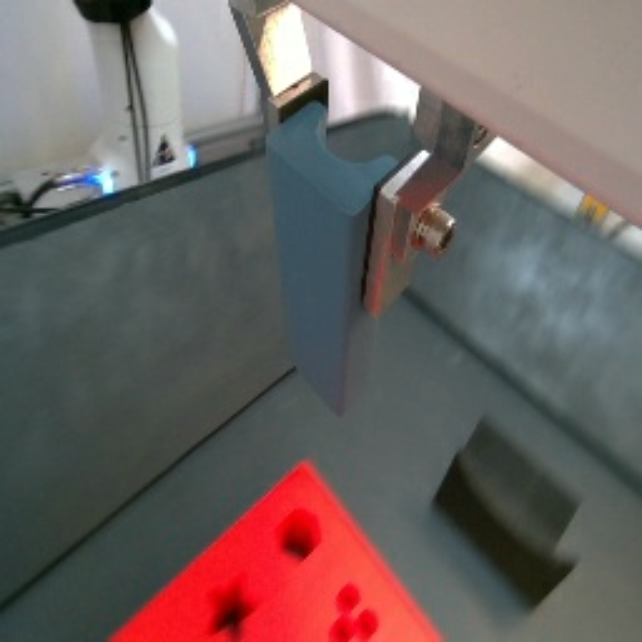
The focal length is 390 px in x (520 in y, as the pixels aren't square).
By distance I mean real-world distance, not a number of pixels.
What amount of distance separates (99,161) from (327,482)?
1.628 feet

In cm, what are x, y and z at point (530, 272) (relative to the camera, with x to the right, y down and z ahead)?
(32.6, -5.9, 58.7)

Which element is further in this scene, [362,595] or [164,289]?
[164,289]

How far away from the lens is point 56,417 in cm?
35.2

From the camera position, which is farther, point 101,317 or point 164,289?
point 164,289

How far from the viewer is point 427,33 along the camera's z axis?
0.072m

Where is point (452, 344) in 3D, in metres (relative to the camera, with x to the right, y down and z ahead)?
(0.215, 0.024, 0.607)

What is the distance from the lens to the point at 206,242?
454 millimetres

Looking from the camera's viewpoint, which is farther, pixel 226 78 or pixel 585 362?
pixel 226 78

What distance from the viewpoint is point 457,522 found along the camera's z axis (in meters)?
0.423

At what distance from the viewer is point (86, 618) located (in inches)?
12.91

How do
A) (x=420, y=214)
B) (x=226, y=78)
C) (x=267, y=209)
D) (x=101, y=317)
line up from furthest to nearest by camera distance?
1. (x=226, y=78)
2. (x=267, y=209)
3. (x=101, y=317)
4. (x=420, y=214)

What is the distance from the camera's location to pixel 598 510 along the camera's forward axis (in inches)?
18.45

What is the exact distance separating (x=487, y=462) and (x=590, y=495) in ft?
0.447

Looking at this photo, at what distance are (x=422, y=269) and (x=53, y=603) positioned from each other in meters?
0.571

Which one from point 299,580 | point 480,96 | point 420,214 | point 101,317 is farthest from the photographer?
point 101,317

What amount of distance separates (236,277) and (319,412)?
0.162m

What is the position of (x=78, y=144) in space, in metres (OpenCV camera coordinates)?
(-0.459, -0.264, 0.762)

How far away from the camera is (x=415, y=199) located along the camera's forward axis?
0.104 metres

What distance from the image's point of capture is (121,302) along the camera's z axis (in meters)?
0.393

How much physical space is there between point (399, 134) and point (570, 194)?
0.294 metres

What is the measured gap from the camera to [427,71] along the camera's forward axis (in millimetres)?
74

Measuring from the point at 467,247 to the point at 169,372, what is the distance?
0.473 m
